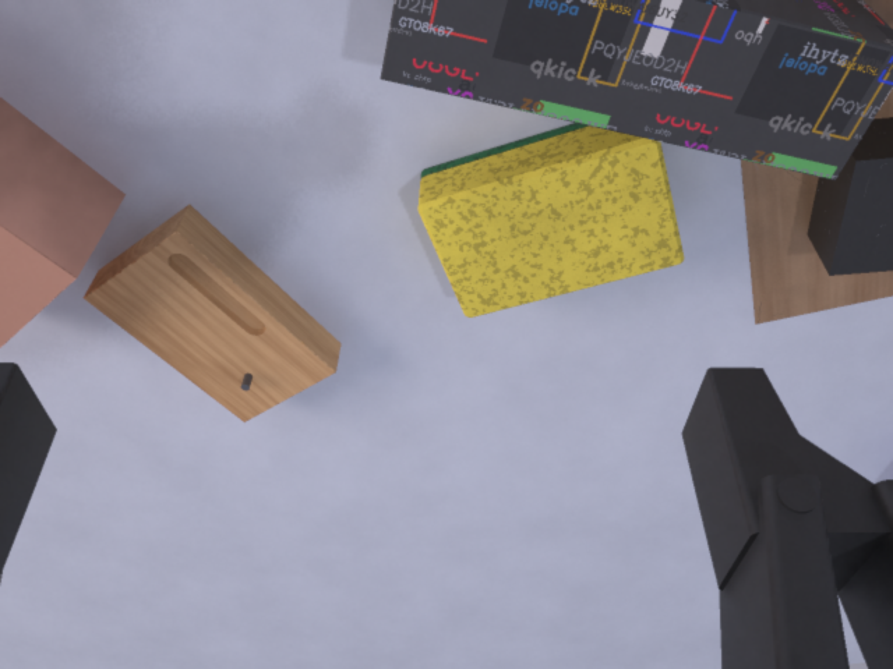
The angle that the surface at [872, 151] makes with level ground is 90 deg.
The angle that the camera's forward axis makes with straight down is 42 deg.
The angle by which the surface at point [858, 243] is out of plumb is 90 deg.
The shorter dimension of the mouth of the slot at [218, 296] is 1 cm.
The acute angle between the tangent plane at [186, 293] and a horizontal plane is 1 deg.
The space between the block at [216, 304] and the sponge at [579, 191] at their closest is 8 cm.
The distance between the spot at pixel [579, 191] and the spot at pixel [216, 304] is 19 cm.
